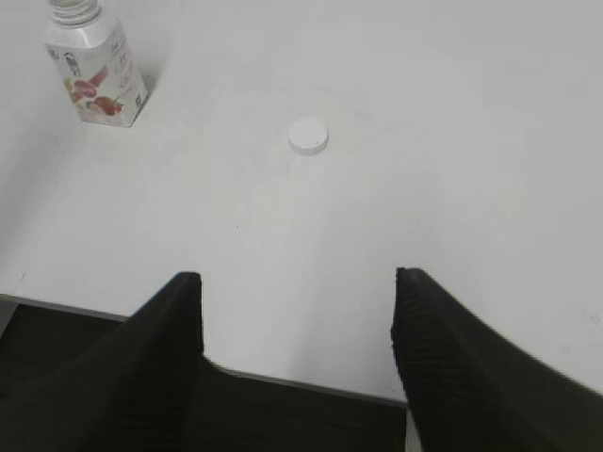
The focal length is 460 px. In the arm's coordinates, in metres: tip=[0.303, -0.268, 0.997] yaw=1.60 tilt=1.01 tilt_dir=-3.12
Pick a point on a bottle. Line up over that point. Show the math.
Bottle: pixel (89, 51)
Where the gripper would land: (294, 422)
Error right in the image ≈ -0.144 m
Error up in the image ≈ 0.235 m
Image right, in the arm's axes = (cos(yaw), sin(yaw)) = (cos(1.60), sin(1.60)) = (-0.029, 1.000)
Image up, in the arm's axes = (-sin(yaw), cos(yaw)) = (-1.000, -0.029)
Move = error right × image right + error up × image up = -0.144 × (-0.029, 1.000) + 0.235 × (-1.000, -0.029) = (-0.231, -0.151) m
Goal = tip + move = (0.303, -0.268) + (-0.231, -0.151) = (0.072, -0.419) m
Distance to move = √((-0.231)² + (-0.151)²) = 0.276 m
Lined up before the move (within 0.02 m)? 0.276 ≥ 0.02, so no
